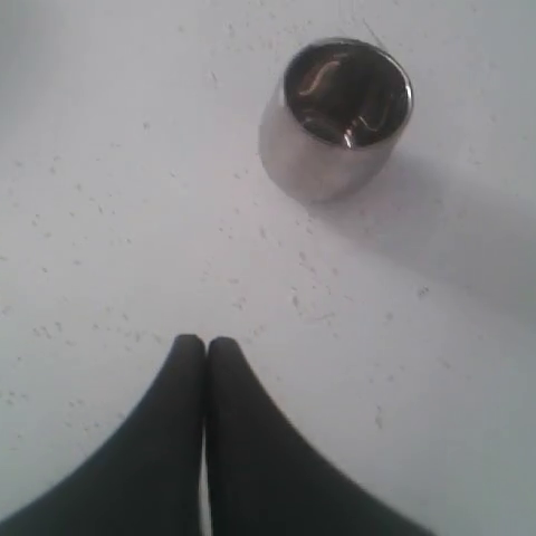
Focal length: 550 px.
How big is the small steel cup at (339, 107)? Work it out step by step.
Real size ~ 9.1 cm
Endpoints: (292, 194), (373, 46)
Size in the image = sqrt((373 - 292)**2 + (194 - 46)**2) = 169 px
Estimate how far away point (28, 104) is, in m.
0.366
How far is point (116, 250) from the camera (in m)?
0.330
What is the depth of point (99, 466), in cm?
7.3
